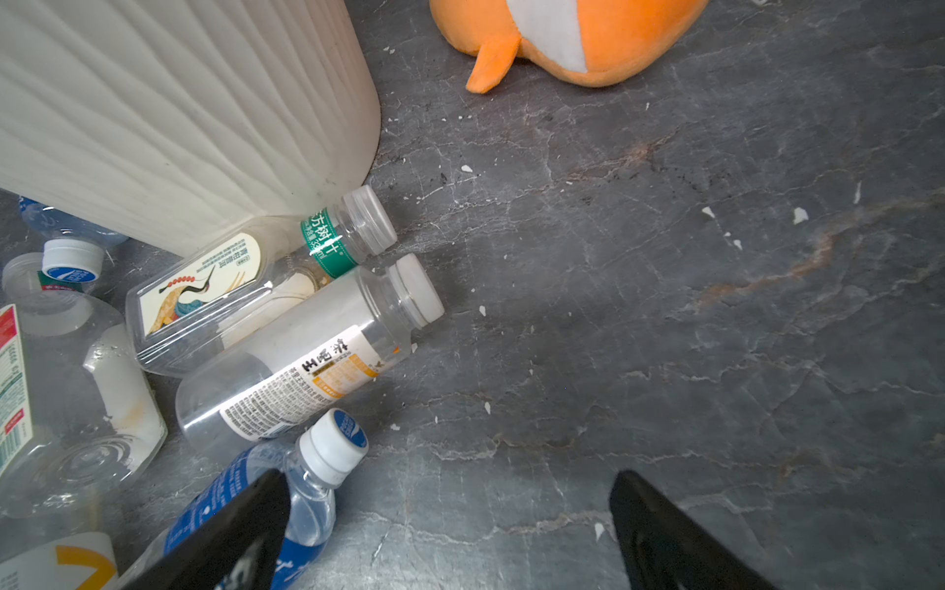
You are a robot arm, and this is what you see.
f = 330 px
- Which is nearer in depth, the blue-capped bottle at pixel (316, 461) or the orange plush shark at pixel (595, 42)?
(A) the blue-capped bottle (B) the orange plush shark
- (A) the blue-capped bottle
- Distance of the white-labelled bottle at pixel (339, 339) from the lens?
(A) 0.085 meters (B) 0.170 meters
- (B) 0.170 meters
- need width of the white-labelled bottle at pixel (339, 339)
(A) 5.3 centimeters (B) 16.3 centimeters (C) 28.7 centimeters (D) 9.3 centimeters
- (A) 5.3 centimeters
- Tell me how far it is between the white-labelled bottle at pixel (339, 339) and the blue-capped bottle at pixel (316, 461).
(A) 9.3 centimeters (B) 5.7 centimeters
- (B) 5.7 centimeters
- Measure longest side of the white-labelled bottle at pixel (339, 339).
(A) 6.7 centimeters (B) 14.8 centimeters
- (B) 14.8 centimeters
